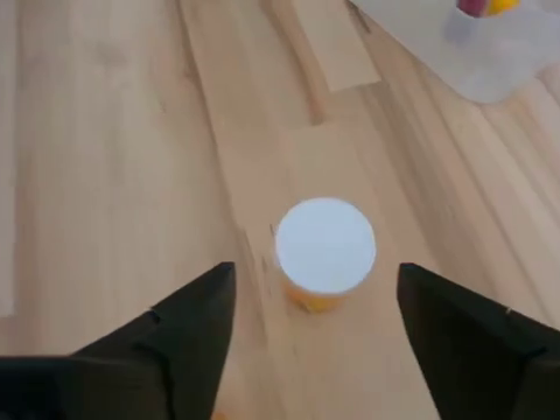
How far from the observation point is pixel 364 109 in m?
0.28

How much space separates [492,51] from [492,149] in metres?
0.07

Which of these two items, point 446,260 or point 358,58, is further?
point 358,58

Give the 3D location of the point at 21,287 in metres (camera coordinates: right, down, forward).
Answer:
(-0.157, 0.047, 0.231)

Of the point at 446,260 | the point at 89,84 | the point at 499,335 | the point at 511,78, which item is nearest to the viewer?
the point at 499,335

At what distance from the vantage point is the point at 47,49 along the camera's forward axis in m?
0.31

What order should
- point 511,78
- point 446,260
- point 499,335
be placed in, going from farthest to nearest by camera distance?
point 511,78, point 446,260, point 499,335

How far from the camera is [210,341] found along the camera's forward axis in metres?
0.08

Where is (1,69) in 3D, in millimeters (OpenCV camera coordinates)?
(-221, -112, 304)

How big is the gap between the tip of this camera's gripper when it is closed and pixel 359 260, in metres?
0.07

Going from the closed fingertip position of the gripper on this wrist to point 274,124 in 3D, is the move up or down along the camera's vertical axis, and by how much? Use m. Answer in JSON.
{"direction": "up", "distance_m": 0.081}

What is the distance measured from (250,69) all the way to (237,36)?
38mm

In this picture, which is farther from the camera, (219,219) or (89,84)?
(89,84)

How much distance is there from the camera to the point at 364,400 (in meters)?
0.20

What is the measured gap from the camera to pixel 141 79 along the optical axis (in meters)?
0.30

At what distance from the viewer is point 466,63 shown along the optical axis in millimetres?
261

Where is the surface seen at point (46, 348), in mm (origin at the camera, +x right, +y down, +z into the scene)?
(-133, 79, 216)

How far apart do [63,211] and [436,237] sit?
24.3 centimetres

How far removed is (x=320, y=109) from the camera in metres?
0.28

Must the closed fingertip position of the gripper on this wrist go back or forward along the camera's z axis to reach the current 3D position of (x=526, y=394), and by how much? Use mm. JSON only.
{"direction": "back", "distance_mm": 51}

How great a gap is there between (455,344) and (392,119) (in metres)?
0.23

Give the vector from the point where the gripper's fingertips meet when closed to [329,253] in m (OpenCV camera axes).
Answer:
(0.010, 0.001, 0.062)

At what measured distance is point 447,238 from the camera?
23.8cm

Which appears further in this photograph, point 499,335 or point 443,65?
point 443,65

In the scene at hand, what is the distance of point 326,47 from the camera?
307 millimetres

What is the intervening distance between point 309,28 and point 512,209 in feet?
0.69

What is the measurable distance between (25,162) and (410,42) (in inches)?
11.77
